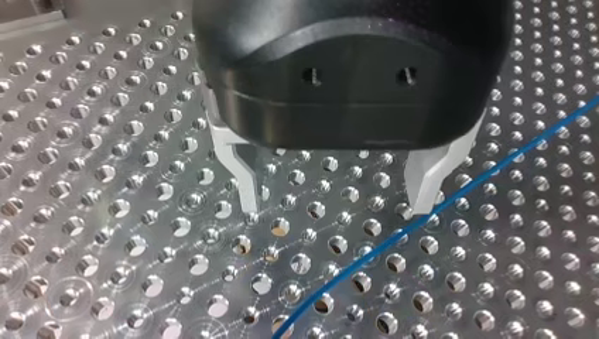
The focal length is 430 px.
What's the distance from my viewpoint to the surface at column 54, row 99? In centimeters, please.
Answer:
21.9 centimeters.
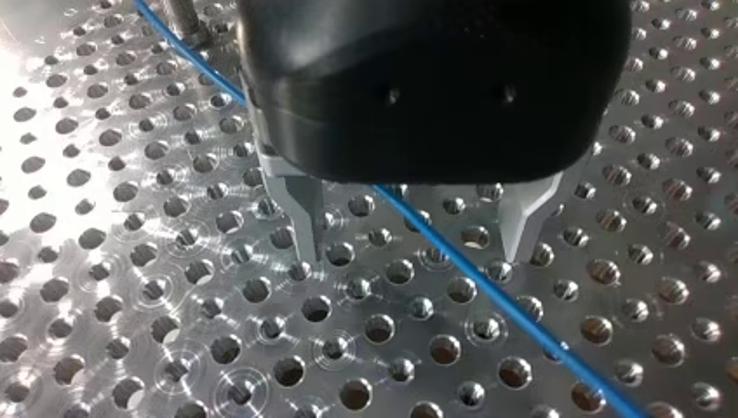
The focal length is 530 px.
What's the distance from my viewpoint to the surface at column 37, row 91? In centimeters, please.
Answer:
21.7 centimeters.
